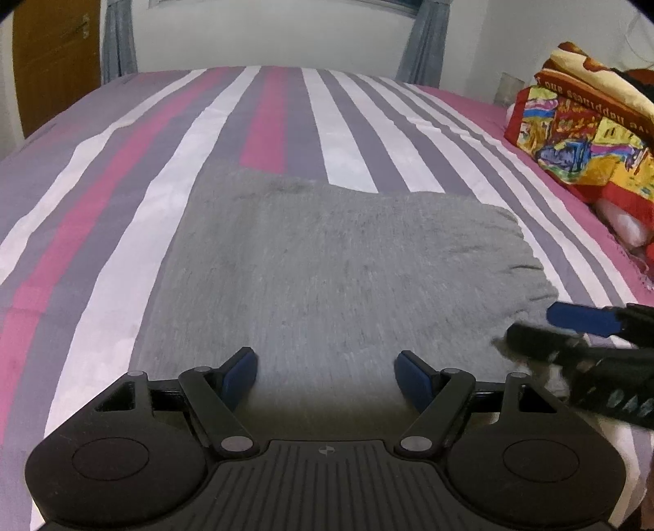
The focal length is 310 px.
farther from viewpoint point (157,270) vs point (123,333) ... point (157,270)
depth to point (583,225) ... 0.408 meters
point (265,322) distance from lens ... 0.158 meters
point (288,130) camera depth ... 0.415 meters
farther of point (240,474) and point (150,361) ... point (150,361)
real distance point (288,130) to point (583,225) ... 0.549 meters
